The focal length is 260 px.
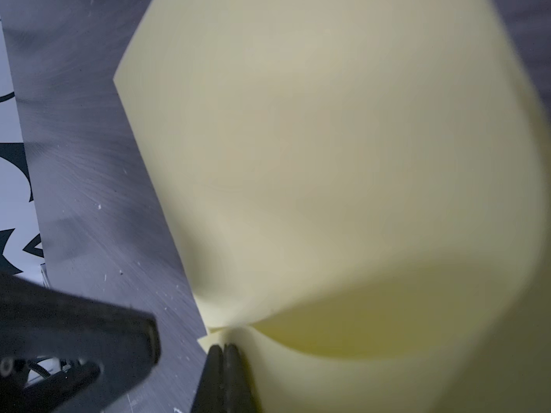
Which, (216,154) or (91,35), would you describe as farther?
(91,35)

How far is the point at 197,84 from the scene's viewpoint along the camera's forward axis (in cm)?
7.6

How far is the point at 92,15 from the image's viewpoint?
12.3 centimetres

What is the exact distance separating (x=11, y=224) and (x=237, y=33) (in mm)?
663

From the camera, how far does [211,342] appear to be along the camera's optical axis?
0.334ft

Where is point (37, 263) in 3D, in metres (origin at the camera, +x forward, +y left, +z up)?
(0.497, 0.531, -0.120)

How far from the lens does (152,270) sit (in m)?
0.129

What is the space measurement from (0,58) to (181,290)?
60.7cm

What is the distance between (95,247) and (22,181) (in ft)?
1.504

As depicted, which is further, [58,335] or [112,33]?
[112,33]

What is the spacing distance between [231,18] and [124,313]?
0.083 meters

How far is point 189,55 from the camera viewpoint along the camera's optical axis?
0.076m

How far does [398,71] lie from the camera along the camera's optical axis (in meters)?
0.048

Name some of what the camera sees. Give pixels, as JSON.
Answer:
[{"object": "paper", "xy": [334, 155]}]

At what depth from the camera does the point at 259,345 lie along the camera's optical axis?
0.270ft

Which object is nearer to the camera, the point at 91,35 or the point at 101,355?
the point at 101,355

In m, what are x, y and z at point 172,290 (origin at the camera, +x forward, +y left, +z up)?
(0.117, 0.049, -0.038)

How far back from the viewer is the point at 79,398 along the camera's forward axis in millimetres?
67
